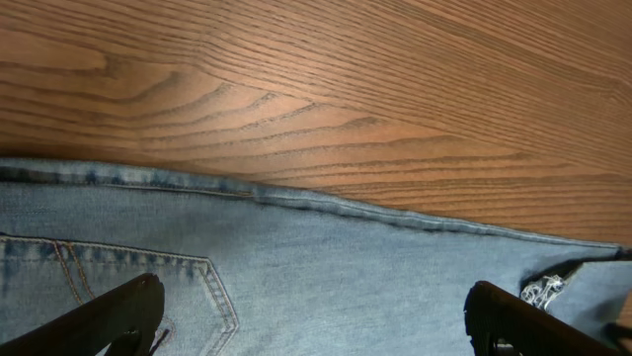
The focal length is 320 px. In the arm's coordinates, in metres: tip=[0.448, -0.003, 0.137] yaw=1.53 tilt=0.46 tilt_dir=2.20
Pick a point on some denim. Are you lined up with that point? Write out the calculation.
Denim: pixel (303, 272)
Where the gripper would land: (241, 192)
Error right in the picture ~ 0.047 m
Error up in the picture ~ -0.070 m
Picture right, in the arm's axes = (cos(yaw), sin(yaw)) = (cos(1.53), sin(1.53)) = (0.041, 0.999)
Picture up, in the arm's axes = (-sin(yaw), cos(yaw)) = (-0.999, 0.041)
Move = error right * picture right + error up * picture up = 0.047 * (0.041, 0.999) + (-0.070) * (-0.999, 0.041) = (0.072, 0.044) m
New position = tip + move = (0.448, -0.003) + (0.072, 0.044) = (0.520, 0.041) m
Distance to move = sqrt(0.072**2 + 0.044**2) = 0.084 m
Lined up (within 0.02 m)? 0.084 >= 0.02, so no
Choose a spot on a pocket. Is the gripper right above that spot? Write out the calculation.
Pocket: pixel (57, 272)
Where the gripper would land: (241, 192)
Error right in the picture ~ -0.114 m
Error up in the picture ~ -0.043 m
Picture right, in the arm's axes = (cos(yaw), sin(yaw)) = (cos(1.53), sin(1.53)) = (0.041, 0.999)
Picture up, in the arm's axes = (-sin(yaw), cos(yaw)) = (-0.999, 0.041)
Move = error right * picture right + error up * picture up = -0.114 * (0.041, 0.999) + (-0.043) * (-0.999, 0.041) = (0.038, -0.116) m
New position = tip + move = (0.448, -0.003) + (0.038, -0.116) = (0.486, -0.119) m
Distance to move = sqrt(0.038**2 + (-0.116)**2) = 0.122 m
Lined up (within 0.02 m)? 0.122 >= 0.02, so no
